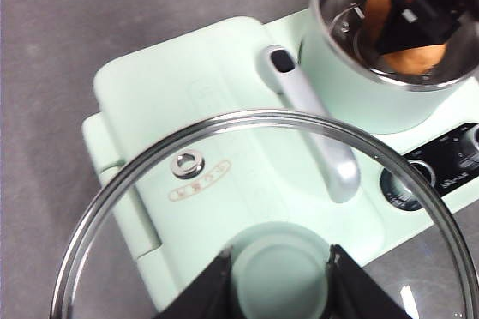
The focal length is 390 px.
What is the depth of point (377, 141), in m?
0.175
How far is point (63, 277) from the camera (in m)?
0.145
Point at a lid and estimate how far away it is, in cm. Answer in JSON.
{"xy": [241, 182], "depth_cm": 31.5}
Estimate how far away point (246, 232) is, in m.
0.123
